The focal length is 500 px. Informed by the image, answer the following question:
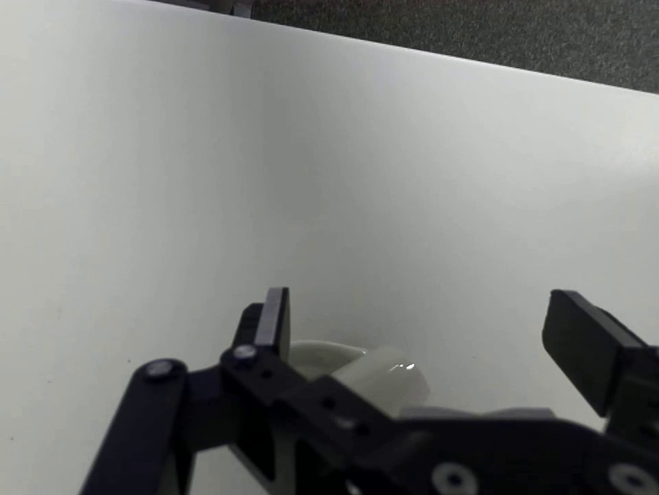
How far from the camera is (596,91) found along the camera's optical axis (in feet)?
1.358

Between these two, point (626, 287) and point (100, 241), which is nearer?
point (100, 241)

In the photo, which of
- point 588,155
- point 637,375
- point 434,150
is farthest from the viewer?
point 588,155

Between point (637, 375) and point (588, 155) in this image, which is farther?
point (588, 155)

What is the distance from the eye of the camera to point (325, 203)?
342mm

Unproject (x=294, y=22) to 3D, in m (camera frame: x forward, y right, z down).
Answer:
(1.363, -0.094, -0.610)

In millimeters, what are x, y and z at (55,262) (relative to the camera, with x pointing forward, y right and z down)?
(289, -158, 9)

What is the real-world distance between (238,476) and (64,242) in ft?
0.612

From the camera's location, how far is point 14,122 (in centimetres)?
27.9

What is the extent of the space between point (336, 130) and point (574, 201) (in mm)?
215

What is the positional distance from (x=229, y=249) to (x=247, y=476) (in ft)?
0.501

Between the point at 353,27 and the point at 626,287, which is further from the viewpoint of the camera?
the point at 353,27

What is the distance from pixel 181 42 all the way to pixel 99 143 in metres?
0.078

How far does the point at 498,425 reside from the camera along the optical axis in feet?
0.287

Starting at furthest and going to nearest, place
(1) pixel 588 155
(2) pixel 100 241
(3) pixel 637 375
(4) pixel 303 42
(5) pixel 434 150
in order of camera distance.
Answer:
1. (1) pixel 588 155
2. (5) pixel 434 150
3. (4) pixel 303 42
4. (2) pixel 100 241
5. (3) pixel 637 375

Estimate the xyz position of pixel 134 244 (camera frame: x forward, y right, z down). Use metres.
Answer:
(0.302, -0.117, -0.002)

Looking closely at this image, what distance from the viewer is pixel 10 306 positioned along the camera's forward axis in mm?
283

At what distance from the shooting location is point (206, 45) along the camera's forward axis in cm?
31.0

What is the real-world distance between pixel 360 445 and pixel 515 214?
0.349 meters

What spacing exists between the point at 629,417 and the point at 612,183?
39.4 centimetres

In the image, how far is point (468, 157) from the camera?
37.8 centimetres

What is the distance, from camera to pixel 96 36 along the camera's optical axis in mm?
290

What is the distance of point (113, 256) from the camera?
0.299 meters
